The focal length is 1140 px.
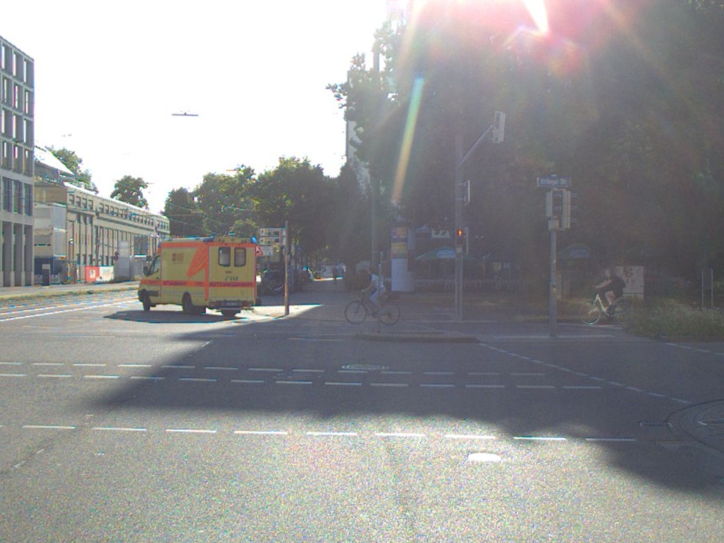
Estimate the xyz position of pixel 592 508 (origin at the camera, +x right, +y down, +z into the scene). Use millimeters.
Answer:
(1581, 1548, 7795)

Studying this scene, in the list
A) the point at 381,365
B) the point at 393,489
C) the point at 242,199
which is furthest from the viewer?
the point at 242,199

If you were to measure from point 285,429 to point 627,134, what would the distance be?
32529mm

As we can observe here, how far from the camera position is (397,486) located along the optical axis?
27.9 feet

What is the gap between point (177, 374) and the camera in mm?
17008

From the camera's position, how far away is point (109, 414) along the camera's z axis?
12411 millimetres

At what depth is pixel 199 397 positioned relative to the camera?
14224 millimetres

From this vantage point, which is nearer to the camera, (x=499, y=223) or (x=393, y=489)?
(x=393, y=489)

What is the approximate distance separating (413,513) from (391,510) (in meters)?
0.35

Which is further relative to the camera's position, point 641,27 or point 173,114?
point 173,114

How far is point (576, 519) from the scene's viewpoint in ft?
24.5

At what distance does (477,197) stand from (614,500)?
3799cm

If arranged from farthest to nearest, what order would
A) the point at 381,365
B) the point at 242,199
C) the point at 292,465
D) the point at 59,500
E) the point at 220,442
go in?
the point at 242,199, the point at 381,365, the point at 220,442, the point at 292,465, the point at 59,500

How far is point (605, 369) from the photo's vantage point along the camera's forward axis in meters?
18.7

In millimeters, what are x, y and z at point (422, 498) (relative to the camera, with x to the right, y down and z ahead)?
(429, 1530, 8065)

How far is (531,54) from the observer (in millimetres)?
44298

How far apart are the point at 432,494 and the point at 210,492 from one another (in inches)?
63.1

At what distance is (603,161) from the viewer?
43112mm

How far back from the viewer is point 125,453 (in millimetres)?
9824

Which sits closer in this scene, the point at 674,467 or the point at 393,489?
the point at 393,489

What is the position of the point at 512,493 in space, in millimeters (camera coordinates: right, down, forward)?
(1115, 1566, 8439)

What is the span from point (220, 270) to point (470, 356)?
21191mm

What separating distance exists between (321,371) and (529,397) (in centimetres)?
407
